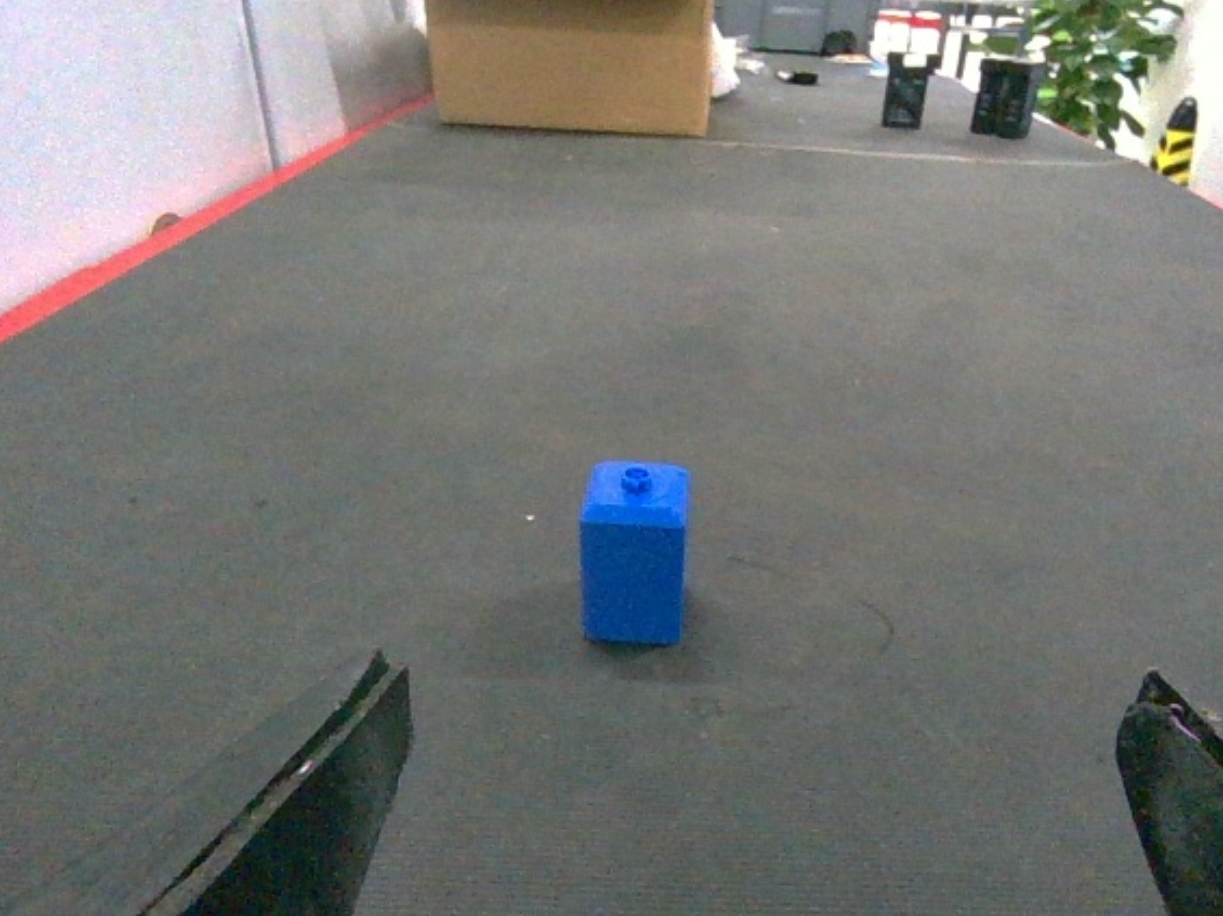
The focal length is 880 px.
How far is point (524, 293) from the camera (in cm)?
78.8
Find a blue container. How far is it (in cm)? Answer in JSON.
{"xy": [635, 501], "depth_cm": 37.0}
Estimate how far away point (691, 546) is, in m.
0.461
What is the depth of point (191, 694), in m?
0.362
